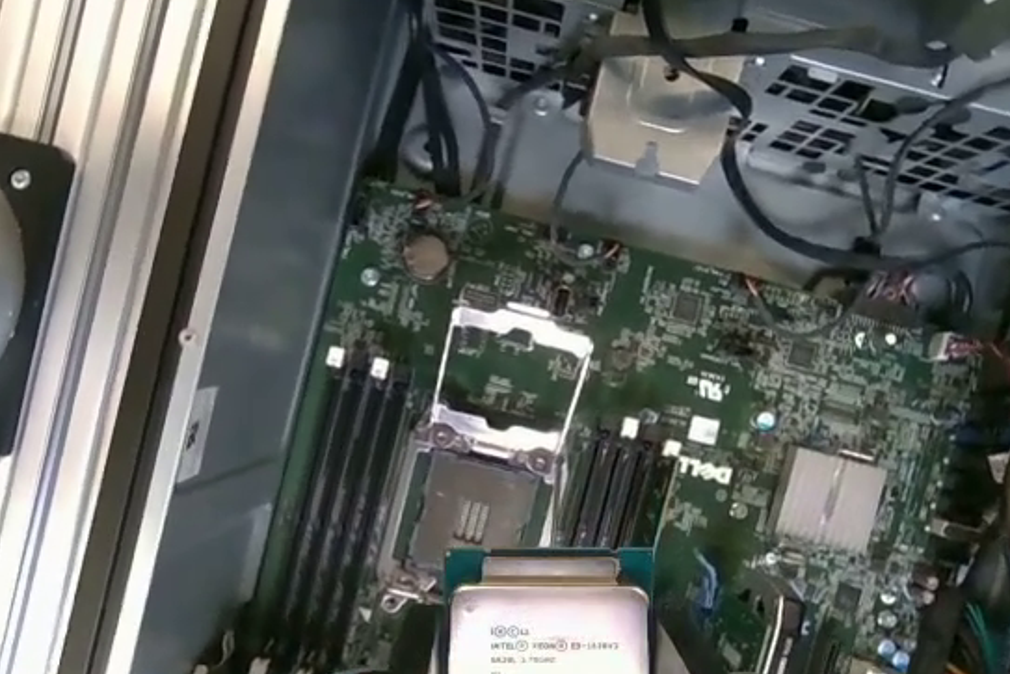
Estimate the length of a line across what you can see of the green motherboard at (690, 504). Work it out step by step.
Physical span ≈ 30.5 cm
Opposite edges: (300, 414), (931, 560)
Span in the image = sqrt((931 - 300)^2 + (560 - 414)^2) = 648 px
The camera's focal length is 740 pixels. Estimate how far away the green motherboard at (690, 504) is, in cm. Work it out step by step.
Distance from the camera = focal length * physical span / span in the image = 740 * 30.5 / 648 = 34.8 cm
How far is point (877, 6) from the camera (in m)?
0.25
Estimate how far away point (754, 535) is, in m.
0.35
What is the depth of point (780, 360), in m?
0.34
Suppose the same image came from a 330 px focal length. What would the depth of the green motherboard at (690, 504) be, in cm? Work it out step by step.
Distance from the camera = focal length * physical span / span in the image = 330 * 30.5 / 648 = 15.5 cm
